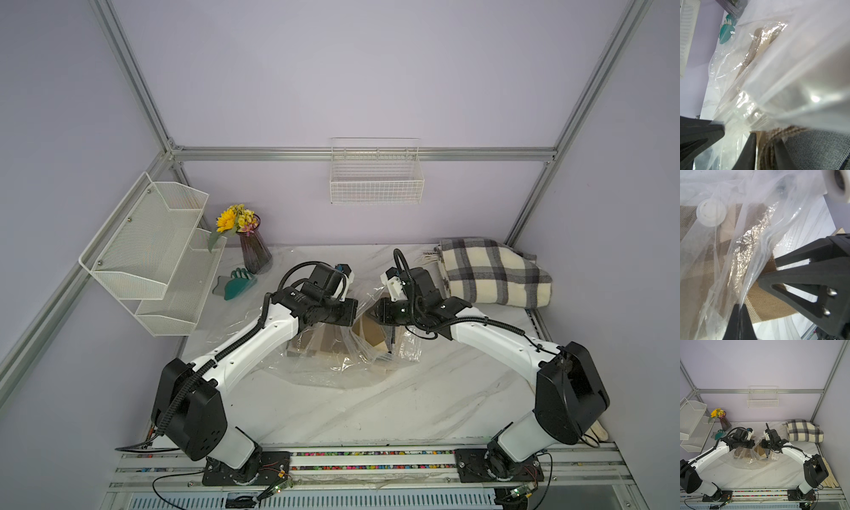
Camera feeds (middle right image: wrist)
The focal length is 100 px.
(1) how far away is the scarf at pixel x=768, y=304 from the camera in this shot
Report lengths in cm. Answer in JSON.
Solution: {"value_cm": 14.3}
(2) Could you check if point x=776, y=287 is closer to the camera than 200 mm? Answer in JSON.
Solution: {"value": true}
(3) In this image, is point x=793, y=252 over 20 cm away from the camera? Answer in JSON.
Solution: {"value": false}
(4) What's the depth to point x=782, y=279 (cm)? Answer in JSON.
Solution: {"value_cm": 12.0}
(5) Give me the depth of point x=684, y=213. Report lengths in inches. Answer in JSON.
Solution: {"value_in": 7.4}
